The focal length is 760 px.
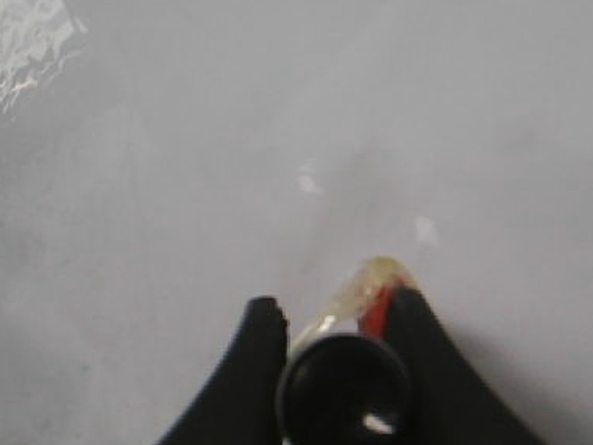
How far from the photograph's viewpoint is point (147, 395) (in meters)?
0.257

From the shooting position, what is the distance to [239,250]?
0.235 m

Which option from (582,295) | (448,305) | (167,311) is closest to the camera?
(582,295)

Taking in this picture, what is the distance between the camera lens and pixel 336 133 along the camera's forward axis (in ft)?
0.698

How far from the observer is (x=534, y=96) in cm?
17.6

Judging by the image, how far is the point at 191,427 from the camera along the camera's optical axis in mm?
82

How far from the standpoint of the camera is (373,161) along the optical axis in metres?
0.205

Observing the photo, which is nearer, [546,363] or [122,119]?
[546,363]

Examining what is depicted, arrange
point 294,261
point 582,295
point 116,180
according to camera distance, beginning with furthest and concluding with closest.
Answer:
1. point 116,180
2. point 294,261
3. point 582,295

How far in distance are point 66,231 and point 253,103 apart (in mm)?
102

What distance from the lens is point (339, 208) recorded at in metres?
0.211

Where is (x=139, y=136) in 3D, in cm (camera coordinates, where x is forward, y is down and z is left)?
(26.8, -3.0, 5.5)

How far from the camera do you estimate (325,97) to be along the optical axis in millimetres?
215

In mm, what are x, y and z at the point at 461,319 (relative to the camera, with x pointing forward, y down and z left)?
(187, 23, -40)

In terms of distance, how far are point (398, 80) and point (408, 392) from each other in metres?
0.128

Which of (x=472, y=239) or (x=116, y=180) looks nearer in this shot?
(x=472, y=239)

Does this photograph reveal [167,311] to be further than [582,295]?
Yes

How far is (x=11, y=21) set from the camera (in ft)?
1.073

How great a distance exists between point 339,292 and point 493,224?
4.9 cm

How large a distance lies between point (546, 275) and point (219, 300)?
105 millimetres

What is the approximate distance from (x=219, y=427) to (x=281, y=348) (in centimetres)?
2.0

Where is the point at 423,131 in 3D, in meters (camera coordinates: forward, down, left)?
(0.195, -0.023, -0.033)

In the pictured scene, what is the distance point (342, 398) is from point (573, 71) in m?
0.113
